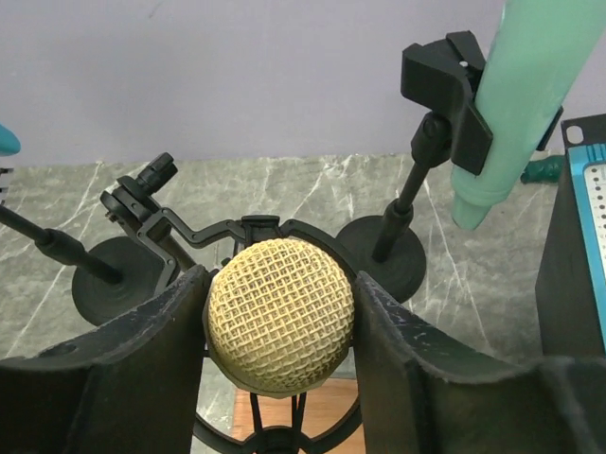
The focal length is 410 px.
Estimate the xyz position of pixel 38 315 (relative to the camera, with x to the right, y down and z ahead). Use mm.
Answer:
(-305, 102, 464)

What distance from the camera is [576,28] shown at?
130 millimetres

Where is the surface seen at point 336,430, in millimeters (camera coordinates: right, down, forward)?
(13, 81, 161)

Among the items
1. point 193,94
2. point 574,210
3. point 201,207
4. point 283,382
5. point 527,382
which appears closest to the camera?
point 527,382

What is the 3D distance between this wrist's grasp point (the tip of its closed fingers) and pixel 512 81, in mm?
113

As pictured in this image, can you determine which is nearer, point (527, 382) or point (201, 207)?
point (527, 382)

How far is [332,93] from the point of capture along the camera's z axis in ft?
1.431

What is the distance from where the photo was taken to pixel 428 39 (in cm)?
37.7

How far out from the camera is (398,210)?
1.099ft

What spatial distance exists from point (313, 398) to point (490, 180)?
306 mm

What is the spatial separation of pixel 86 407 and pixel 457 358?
0.062m

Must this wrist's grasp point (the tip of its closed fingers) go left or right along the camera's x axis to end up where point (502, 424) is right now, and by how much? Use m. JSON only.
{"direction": "right", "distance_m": 0.030}

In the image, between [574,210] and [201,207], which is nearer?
[574,210]

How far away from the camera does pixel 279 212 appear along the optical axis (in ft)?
1.660

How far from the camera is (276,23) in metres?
0.359

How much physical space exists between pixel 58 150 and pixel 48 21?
0.206 m

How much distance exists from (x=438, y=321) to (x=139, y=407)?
41.9cm

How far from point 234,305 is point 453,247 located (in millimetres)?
415

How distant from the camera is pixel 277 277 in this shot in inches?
4.70

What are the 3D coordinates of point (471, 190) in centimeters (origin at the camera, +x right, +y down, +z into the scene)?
(8.5, -1.8, 20.6)

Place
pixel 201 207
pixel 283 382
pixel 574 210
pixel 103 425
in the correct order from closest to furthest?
pixel 103 425
pixel 283 382
pixel 574 210
pixel 201 207

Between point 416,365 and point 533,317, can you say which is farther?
point 533,317

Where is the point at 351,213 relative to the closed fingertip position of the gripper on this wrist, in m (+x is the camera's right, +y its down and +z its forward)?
(0.067, -0.035, 0.354)

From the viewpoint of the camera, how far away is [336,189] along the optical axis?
0.516 meters

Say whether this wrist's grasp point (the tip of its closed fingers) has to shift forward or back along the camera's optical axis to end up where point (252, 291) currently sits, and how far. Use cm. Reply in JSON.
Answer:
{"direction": "back", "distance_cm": 3.1}

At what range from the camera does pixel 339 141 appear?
1.679 feet

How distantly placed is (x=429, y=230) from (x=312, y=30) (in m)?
0.262
